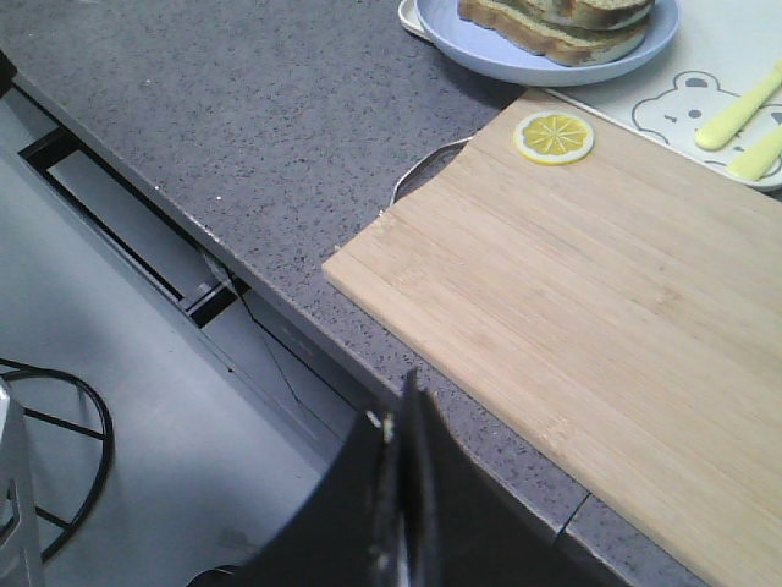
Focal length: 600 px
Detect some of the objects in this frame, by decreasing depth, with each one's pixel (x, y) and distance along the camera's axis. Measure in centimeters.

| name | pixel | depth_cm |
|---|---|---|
| blue plate | [484, 51] | 52.3 |
| white bear placemat | [719, 51] | 51.7 |
| yellow utensil | [716, 132] | 45.4 |
| lemon slice | [543, 137] | 45.4 |
| yellow utensil | [753, 163] | 43.4 |
| wooden cutting board | [618, 308] | 36.6 |

